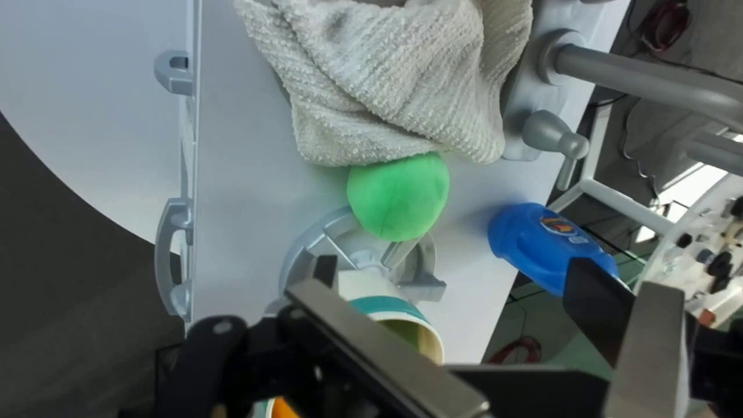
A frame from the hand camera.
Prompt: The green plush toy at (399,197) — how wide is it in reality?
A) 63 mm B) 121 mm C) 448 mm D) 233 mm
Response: A

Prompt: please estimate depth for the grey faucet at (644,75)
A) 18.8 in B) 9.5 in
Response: B

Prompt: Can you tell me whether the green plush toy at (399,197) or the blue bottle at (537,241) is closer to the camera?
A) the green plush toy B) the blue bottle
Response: A

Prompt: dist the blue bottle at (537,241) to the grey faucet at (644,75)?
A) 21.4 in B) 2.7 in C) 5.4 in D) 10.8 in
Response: C

